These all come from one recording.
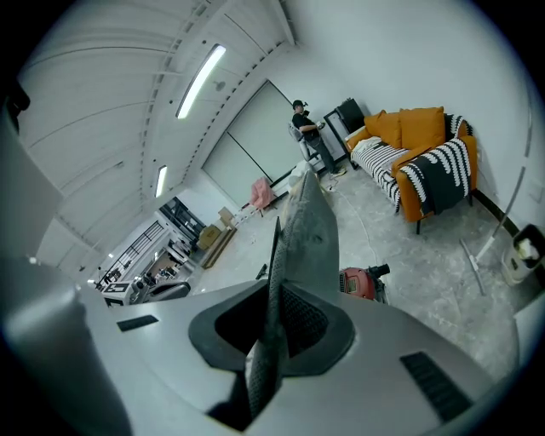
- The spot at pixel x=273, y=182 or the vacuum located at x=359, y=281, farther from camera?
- The spot at pixel x=273, y=182
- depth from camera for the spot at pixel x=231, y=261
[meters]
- 2.94 m
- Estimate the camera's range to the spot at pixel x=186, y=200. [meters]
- 5.20 m
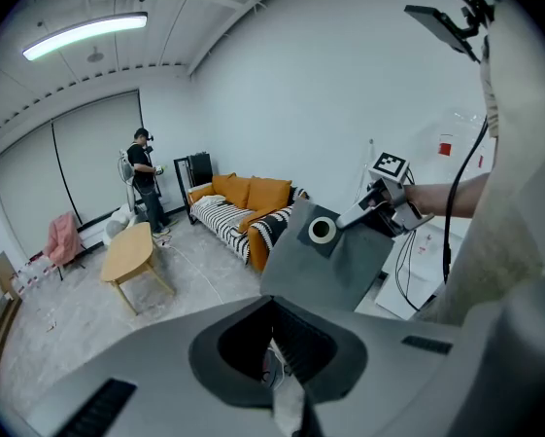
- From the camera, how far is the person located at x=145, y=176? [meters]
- 1.72 m
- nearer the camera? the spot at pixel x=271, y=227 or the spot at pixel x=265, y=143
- The spot at pixel x=271, y=227
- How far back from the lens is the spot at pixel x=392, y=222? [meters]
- 0.24 m
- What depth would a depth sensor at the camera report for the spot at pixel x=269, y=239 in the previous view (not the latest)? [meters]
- 2.49 m
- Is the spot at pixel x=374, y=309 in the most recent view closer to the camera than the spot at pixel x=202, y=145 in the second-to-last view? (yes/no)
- Yes
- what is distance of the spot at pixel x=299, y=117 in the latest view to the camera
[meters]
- 1.14 m
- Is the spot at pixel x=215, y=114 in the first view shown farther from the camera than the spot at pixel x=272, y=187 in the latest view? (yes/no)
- Yes
